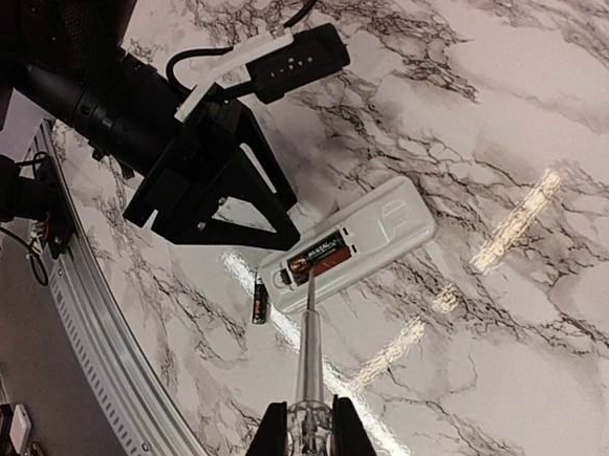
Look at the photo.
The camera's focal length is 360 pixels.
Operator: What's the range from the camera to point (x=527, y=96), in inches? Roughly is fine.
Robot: 9 inches
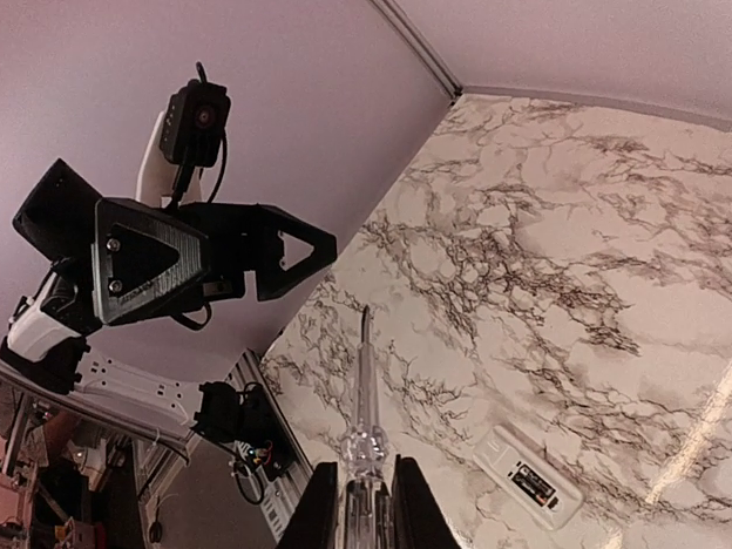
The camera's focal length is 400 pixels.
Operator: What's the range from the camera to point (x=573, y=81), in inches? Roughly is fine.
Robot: 22 inches
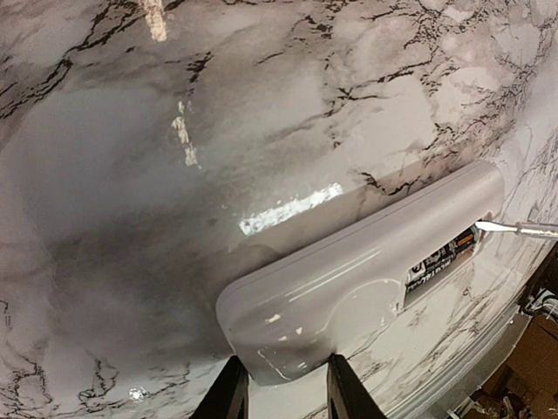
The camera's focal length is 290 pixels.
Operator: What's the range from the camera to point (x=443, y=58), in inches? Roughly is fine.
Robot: 3 inches
